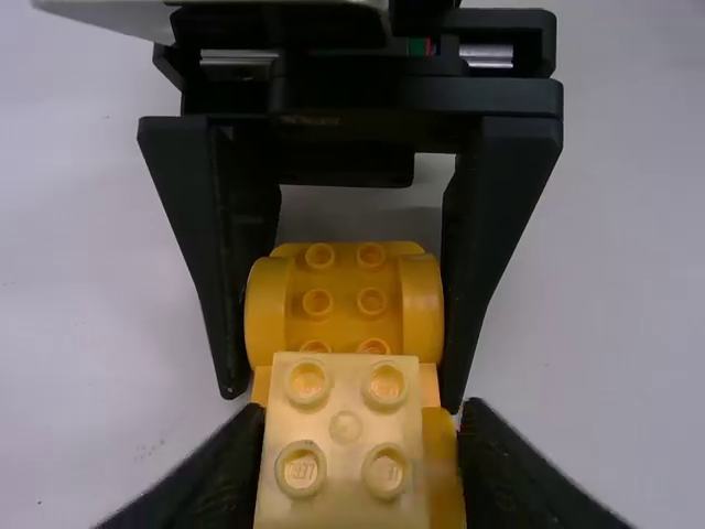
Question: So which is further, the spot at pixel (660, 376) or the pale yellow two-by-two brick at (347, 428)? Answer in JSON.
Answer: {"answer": "spot at pixel (660, 376)"}

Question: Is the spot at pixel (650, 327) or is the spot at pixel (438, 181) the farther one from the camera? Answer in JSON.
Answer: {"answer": "spot at pixel (438, 181)"}

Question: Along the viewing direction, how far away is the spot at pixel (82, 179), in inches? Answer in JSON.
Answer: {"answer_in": 7.5}

